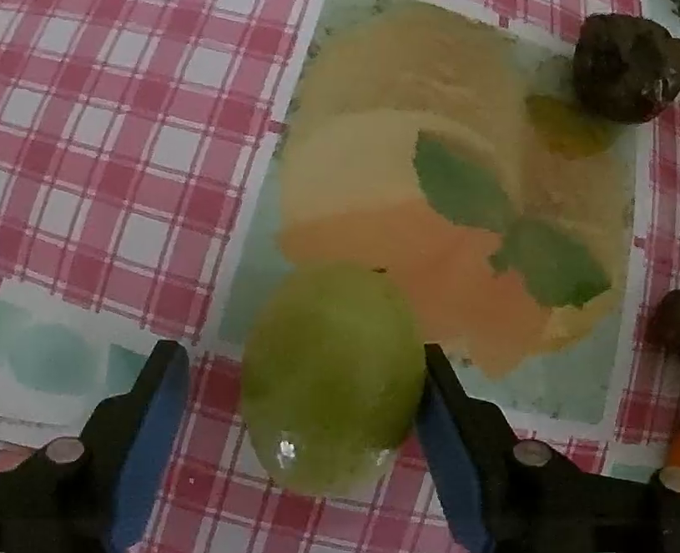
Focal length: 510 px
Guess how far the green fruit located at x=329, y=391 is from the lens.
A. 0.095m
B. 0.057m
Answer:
A.
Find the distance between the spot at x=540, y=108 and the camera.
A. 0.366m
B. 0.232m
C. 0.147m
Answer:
C.
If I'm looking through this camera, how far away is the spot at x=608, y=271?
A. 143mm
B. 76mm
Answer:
A.
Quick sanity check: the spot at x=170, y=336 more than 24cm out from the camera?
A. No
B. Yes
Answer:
A.
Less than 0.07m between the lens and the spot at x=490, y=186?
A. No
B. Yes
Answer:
A.
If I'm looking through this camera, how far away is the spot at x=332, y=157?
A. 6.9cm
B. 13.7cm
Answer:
B.
